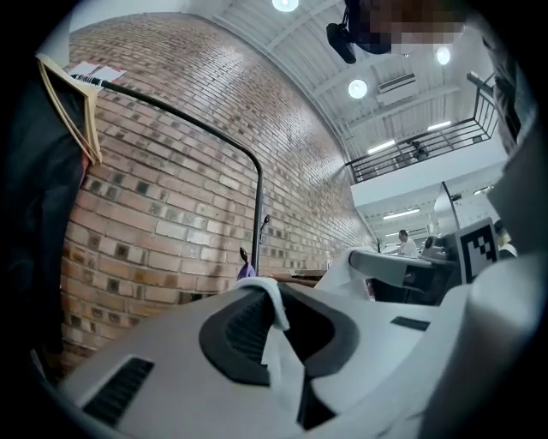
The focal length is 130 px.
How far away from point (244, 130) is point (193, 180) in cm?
54.5

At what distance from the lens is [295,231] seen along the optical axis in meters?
0.947

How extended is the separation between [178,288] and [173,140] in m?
0.634

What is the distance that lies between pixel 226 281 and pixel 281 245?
0.403m

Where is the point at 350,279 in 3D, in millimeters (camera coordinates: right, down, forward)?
(113, 91, 160)

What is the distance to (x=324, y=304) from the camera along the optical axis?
67 mm

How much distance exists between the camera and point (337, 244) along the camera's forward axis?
1.539 meters

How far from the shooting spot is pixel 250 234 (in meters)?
0.664

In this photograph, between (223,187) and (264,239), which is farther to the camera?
(264,239)

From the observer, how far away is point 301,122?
1.656 m

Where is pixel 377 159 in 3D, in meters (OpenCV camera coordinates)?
(2.914, -1.627, 2.839)

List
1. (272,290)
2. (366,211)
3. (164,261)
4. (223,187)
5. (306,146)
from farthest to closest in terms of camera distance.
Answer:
(366,211)
(306,146)
(223,187)
(164,261)
(272,290)

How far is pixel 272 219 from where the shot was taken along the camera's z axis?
2.631 feet

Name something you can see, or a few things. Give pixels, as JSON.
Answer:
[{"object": "wooden hanger", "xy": [73, 104]}]

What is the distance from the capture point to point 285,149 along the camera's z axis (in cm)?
111.0

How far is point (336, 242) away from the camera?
151.0 cm

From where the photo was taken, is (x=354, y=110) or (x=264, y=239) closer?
(x=264, y=239)

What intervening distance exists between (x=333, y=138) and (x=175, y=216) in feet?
14.372
